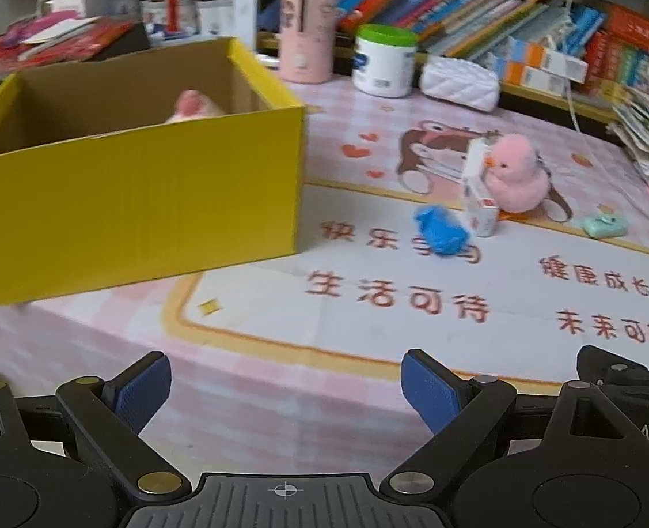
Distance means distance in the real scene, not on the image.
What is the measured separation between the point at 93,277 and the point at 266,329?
129 millimetres

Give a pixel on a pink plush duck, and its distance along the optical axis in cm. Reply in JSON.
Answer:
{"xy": [516, 177], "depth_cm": 36.4}

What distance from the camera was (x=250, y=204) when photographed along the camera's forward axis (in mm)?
284

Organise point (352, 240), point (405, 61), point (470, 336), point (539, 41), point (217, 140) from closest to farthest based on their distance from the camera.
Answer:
1. point (217, 140)
2. point (470, 336)
3. point (352, 240)
4. point (405, 61)
5. point (539, 41)

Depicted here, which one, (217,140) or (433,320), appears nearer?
(217,140)

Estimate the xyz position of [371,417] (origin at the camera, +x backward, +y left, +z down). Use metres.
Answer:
(-0.248, -0.029, 0.093)

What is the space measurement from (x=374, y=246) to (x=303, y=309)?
3.59 inches

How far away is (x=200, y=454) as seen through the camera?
34.2 centimetres

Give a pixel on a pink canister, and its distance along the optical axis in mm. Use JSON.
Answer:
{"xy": [307, 30], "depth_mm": 582}

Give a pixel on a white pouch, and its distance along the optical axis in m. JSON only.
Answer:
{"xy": [458, 85], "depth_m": 0.607}

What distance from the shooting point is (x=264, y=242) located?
313 mm

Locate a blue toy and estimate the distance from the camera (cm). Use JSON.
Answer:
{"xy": [440, 230], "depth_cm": 34.3}

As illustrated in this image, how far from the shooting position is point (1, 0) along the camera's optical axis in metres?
0.773

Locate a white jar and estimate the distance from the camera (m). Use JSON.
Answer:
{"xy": [385, 60], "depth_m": 0.583}

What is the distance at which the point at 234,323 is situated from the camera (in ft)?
0.907

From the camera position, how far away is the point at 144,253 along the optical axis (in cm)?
27.6

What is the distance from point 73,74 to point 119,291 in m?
0.244

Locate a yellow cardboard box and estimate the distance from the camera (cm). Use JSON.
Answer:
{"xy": [125, 196], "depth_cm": 24.1}

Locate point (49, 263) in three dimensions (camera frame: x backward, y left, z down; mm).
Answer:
(-249, 185, 0)

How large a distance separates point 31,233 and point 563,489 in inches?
11.48

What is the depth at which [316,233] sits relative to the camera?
1.170ft

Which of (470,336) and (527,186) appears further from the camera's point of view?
(527,186)

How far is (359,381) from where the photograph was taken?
0.833 ft
